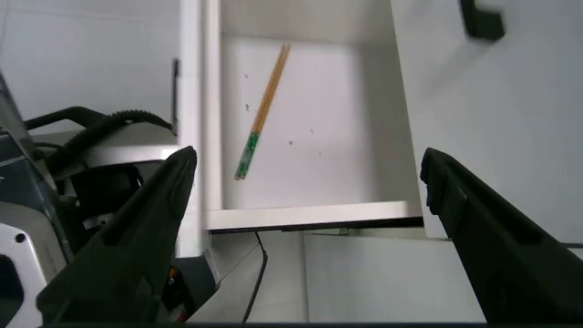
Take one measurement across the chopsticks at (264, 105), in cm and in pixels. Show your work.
True span ≈ 22.7 cm
Opposite edges: (239, 179), (287, 43)
Span in pixels = √((287 − 239)² + (179 − 43)²) = 144 px
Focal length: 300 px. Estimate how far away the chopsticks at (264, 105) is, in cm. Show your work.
Depth = focal length × true span ÷ span in pixels = 300 × 22.7 ÷ 144 = 47.3 cm
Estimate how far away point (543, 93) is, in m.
0.18
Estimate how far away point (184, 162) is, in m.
0.11
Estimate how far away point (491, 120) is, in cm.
21.0
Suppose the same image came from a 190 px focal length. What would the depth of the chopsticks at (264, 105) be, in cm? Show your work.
Depth = focal length × true span ÷ span in pixels = 190 × 22.7 ÷ 144 = 30.0 cm
